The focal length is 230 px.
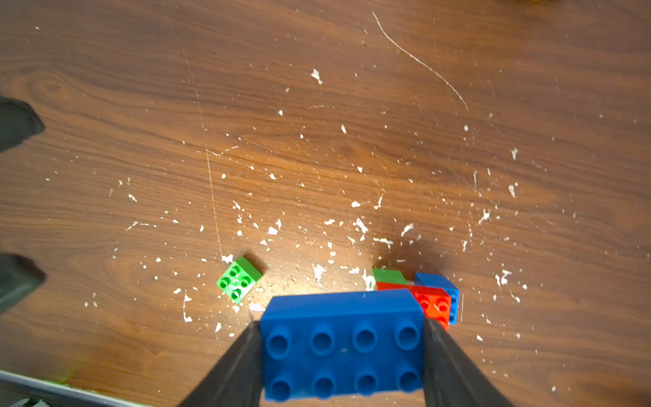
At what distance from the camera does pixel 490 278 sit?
24.8 cm

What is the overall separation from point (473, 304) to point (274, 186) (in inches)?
9.86

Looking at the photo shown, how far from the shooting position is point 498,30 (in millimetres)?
238

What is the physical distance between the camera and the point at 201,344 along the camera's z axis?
26.8 cm

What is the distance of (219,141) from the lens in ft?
0.841

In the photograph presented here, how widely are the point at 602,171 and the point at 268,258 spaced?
0.367 metres

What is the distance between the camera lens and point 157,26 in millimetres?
255

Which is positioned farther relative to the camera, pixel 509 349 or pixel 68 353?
pixel 68 353

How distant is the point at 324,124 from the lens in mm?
250

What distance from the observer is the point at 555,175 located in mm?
241

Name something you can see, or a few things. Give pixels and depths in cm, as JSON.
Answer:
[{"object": "long blue lego brick", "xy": [342, 346], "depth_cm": 8.5}]

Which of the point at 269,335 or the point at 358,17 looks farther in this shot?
the point at 358,17

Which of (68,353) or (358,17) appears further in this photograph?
(68,353)

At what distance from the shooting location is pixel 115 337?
274 millimetres

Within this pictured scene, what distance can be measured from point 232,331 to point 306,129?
9.13 inches

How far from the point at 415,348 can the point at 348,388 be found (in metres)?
0.029

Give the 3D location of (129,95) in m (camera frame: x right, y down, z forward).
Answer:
(-0.235, -0.117, 0.259)

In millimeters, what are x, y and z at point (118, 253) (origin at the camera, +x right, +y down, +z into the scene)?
(-256, 53, 268)
